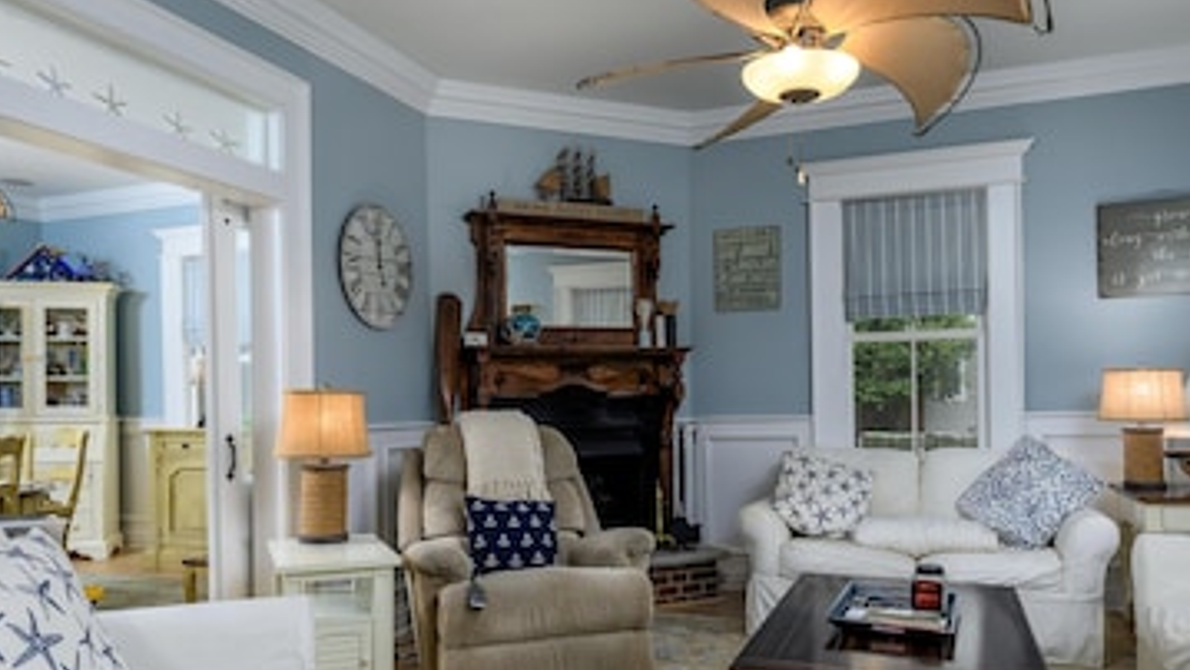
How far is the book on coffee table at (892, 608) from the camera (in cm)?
252.3
